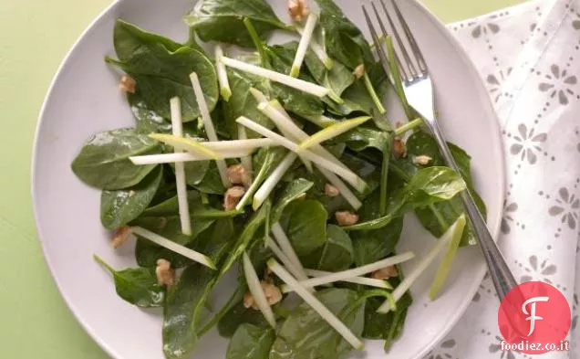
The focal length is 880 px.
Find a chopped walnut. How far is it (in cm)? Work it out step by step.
Pixel: (268, 292)
Edge pixels: (243, 302), (279, 290)
Apparent size = √((279 − 243)² + (302 − 290)²) = 38 px
Real size ≈ 2.1 cm
Depth = focal length × real size / apparent size = 880 × 2.1 / 38 = 48.6 cm
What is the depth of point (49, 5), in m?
0.53
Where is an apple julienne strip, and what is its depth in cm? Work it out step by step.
Pixel: (277, 77)
Edge pixels: (222, 59), (327, 93)
Apparent size = √((327 − 222)² + (93 − 59)²) = 110 px
Real size ≈ 6.1 cm
Depth = focal length × real size / apparent size = 880 × 6.1 / 110 = 48.8 cm
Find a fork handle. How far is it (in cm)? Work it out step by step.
Pixel: (479, 227)
Edge pixels: (431, 121), (508, 290)
Apparent size = √((508 − 431)² + (290 − 121)²) = 186 px
Real size ≈ 10.4 cm
Depth = focal length × real size / apparent size = 880 × 10.4 / 186 = 49.2 cm
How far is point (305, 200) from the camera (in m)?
0.48
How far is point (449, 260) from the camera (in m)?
0.50
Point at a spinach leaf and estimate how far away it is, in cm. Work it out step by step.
Pixel: (419, 195)
Edge pixels: (346, 228), (457, 174)
Apparent size = √((457 − 346)² + (228 − 174)²) = 123 px
Real size ≈ 6.8 cm
Depth = focal length × real size / apparent size = 880 × 6.8 / 123 = 48.7 cm
